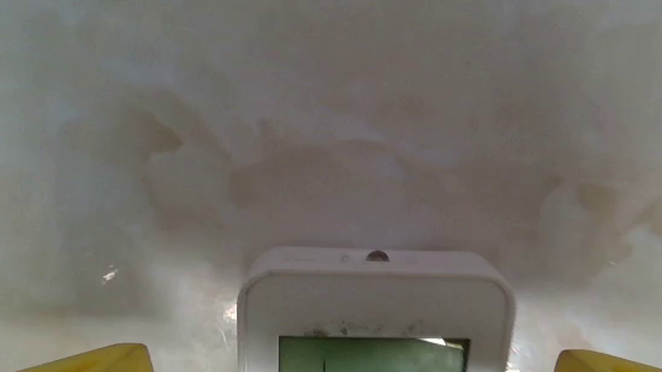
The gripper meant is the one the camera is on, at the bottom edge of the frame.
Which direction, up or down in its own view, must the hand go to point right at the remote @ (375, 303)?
up

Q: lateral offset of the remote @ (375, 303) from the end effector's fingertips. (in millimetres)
right by 4

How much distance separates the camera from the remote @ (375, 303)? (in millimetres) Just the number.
91

